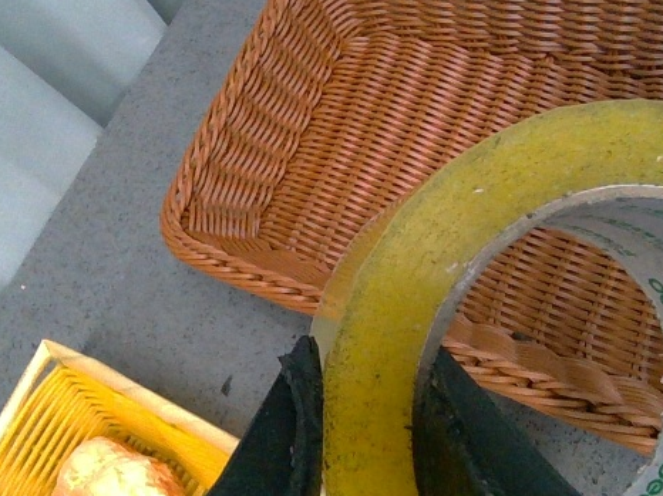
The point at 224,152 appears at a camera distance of 34.8 centimeters.
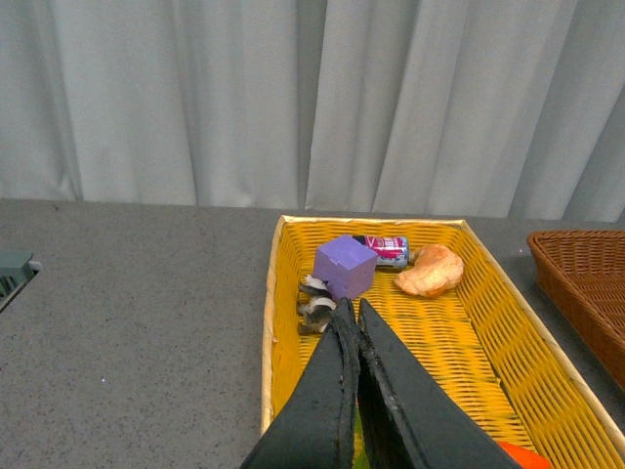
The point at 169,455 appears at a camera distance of 33.7 centimeters.
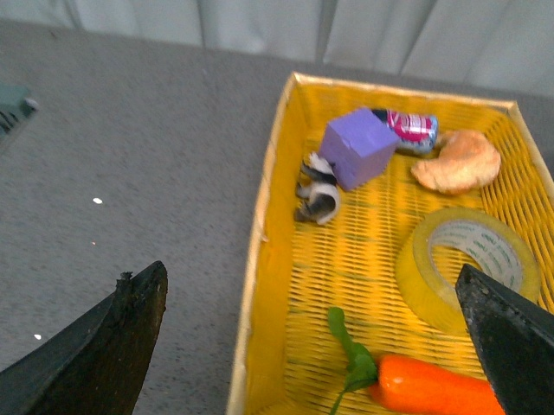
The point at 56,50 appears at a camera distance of 52.6 centimeters.
